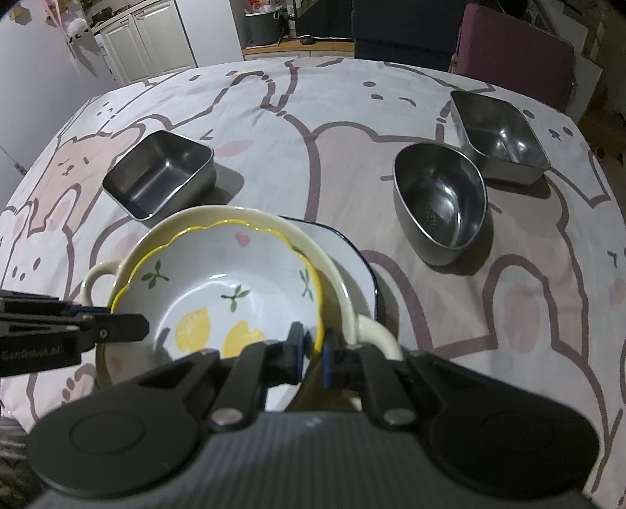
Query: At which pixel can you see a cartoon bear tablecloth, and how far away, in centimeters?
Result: (x=352, y=129), 32.3 cm
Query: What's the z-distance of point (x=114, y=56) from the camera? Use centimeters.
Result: 165.8 cm
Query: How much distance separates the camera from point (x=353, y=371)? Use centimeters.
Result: 8.8 cm
